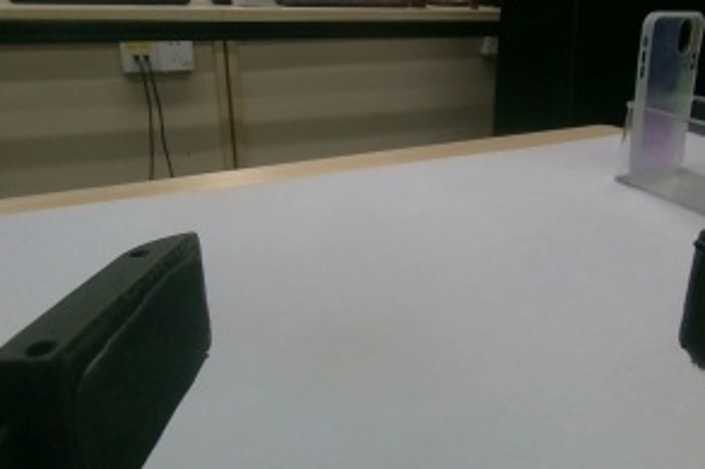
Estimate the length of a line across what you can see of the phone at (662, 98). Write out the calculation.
Physical size ≈ 13.9 cm
Edge pixels: (652, 170), (675, 13)
Apparent size = √((675 - 652)² + (170 - 13)²) = 159 px
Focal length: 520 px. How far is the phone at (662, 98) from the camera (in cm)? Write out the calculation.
Depth = focal length · physical size / apparent size = 520 · 13.9 / 159 = 45.5 cm
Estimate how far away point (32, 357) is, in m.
0.057
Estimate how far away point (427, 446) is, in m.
0.208
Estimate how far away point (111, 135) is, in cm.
133.4
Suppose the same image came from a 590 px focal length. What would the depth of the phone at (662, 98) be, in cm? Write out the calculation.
Depth = focal length · physical size / apparent size = 590 · 13.9 / 159 = 51.6 cm
